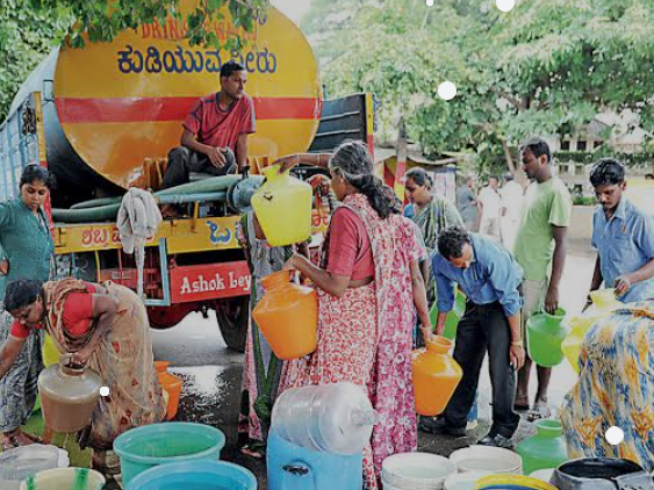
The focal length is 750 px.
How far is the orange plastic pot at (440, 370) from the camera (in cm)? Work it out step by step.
Edges: (433, 335), (436, 416)
Real span ≈ 39.9 cm
Apparent span = √((436 - 433)² + (416 - 335)²) = 81 px
Distance from the camera = focal length × real span / apparent span = 750 × 39.9 / 81 = 369.4 cm
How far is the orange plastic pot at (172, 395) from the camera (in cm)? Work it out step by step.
Edges: (167, 371), (174, 418)
Real span ≈ 26.8 cm
Apparent span = √((174 - 167)² + (418 - 371)²) = 48 px
Distance from the camera = focal length × real span / apparent span = 750 × 26.8 / 48 = 418.8 cm
